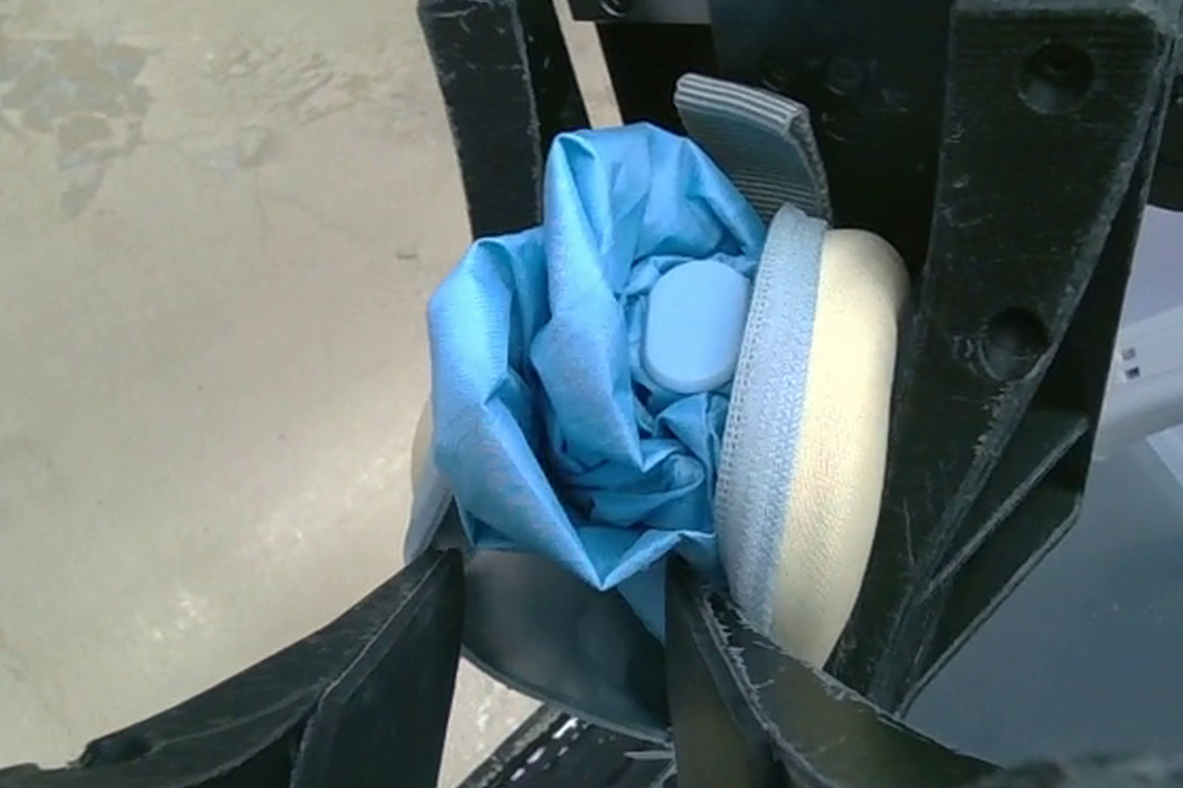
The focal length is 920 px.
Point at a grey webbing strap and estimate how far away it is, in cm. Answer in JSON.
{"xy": [746, 122], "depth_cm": 13.5}
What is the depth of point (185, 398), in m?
0.480
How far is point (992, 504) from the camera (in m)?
0.142
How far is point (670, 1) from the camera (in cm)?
14.7
